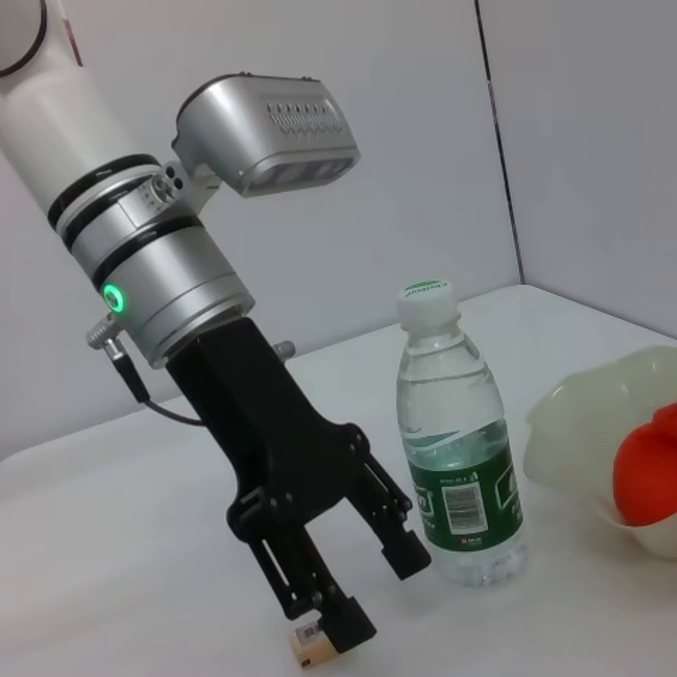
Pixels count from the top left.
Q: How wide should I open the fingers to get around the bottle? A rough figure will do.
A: Somewhere near 6 cm.
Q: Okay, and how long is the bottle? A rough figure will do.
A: Roughly 18 cm at its longest.
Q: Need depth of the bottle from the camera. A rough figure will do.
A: It's about 46 cm away.
